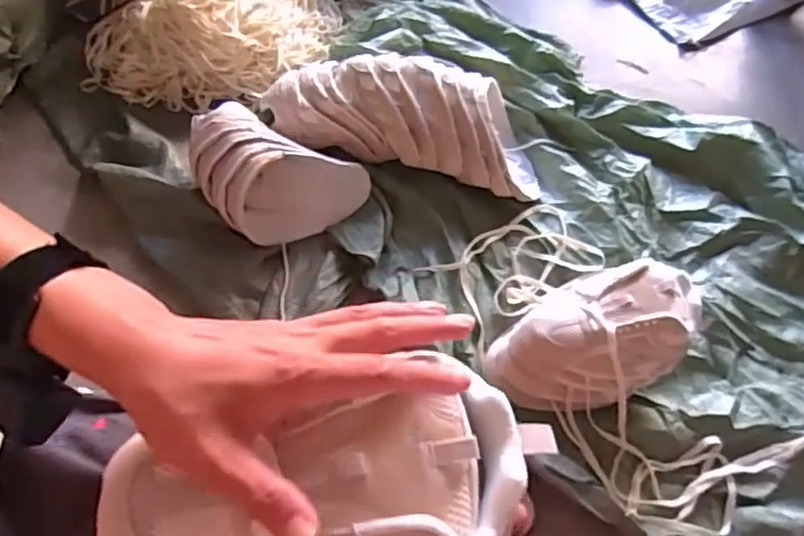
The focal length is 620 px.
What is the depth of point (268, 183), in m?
0.88
